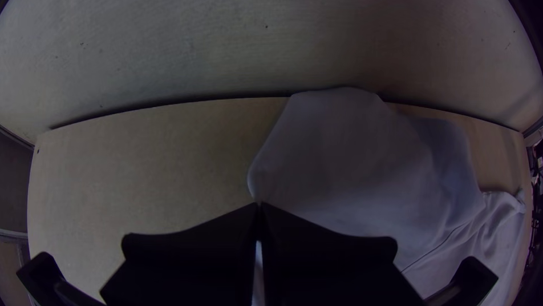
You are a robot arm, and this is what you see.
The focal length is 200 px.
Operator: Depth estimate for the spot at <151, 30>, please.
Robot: 9.2 cm from the camera.
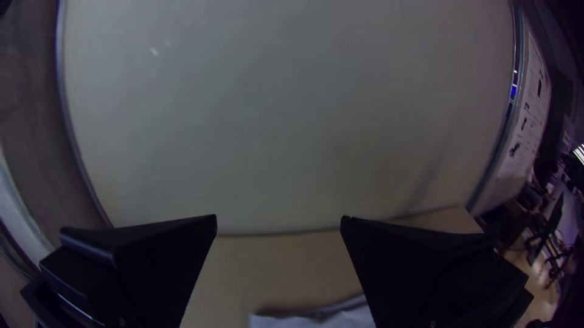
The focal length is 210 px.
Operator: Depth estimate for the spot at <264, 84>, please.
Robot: 38.3 cm from the camera.
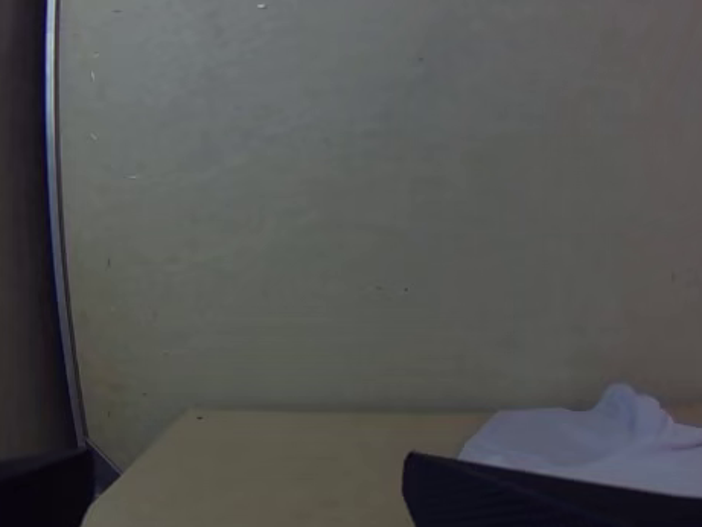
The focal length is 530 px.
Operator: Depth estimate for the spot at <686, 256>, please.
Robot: 54.6 cm from the camera.
